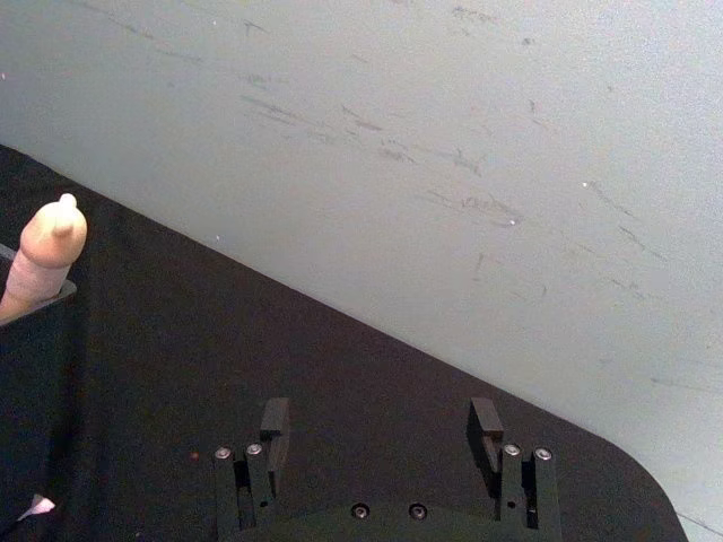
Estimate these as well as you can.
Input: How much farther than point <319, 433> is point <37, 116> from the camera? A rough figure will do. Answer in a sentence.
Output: Depth-wise, point <37, 116> exceeds point <319, 433> by 0.17 m.
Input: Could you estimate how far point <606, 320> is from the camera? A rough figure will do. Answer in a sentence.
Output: Point <606, 320> sits 0.39 m from the camera.
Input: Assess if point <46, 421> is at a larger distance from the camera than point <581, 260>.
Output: No
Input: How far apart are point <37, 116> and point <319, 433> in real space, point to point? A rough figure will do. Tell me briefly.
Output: Straight-line distance, point <37, 116> to point <319, 433>: 0.46 m.
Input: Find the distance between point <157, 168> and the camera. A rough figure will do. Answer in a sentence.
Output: The distance from the camera to point <157, 168> is 0.46 m.
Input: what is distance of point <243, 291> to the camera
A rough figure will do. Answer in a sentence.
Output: The estimated depth of point <243, 291> from the camera is 0.42 m.
